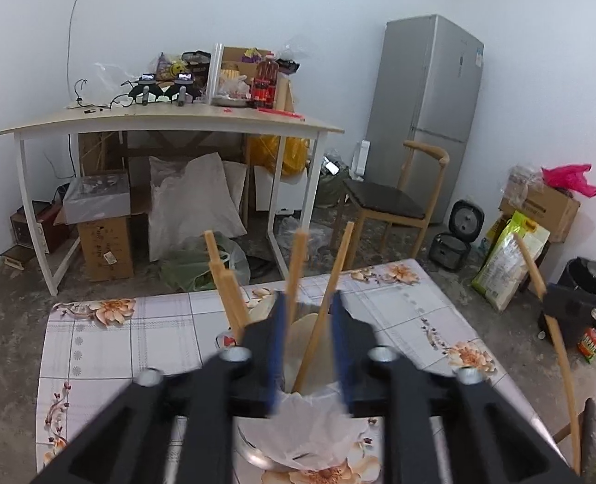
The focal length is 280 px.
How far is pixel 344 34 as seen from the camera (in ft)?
5.716

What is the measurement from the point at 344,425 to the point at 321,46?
2.251 m

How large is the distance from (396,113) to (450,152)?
50.7 cm

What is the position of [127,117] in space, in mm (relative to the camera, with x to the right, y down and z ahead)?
(-495, -352, 653)

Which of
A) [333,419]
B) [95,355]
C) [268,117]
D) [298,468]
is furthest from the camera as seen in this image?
[268,117]

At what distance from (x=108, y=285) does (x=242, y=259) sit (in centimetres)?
63.7

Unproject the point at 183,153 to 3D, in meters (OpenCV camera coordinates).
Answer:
(-0.705, -0.536, 1.578)

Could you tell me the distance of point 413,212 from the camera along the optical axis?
1.194 meters

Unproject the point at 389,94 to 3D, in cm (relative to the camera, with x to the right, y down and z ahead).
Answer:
(69.4, -111.7, 186.6)

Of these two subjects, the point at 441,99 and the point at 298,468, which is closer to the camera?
the point at 298,468

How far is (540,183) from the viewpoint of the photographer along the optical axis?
114.6 cm

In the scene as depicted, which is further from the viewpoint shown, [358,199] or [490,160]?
[490,160]

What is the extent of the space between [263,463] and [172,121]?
2.678 feet

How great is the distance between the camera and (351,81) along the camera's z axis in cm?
196.5

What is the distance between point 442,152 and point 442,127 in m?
0.780

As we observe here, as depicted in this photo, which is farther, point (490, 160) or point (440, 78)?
point (490, 160)

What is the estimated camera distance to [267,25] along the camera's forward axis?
62.31 inches

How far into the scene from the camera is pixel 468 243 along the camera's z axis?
1.618 meters

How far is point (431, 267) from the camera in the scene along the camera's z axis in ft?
5.215

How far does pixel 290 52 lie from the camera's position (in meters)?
1.500

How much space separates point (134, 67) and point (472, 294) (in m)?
2.626

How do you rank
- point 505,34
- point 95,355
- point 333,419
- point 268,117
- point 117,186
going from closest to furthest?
point 333,419 < point 95,355 < point 268,117 < point 117,186 < point 505,34

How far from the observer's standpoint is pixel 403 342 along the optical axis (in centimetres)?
42.3
